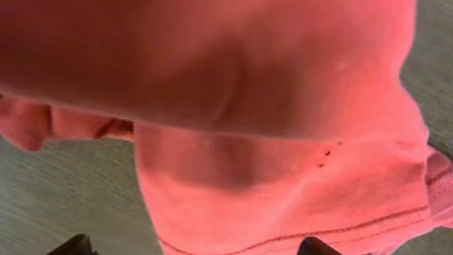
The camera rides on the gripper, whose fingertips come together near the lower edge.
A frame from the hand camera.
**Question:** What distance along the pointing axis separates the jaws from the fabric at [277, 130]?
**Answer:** 6.9 cm

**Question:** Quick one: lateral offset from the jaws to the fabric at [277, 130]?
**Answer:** right by 4.0 cm

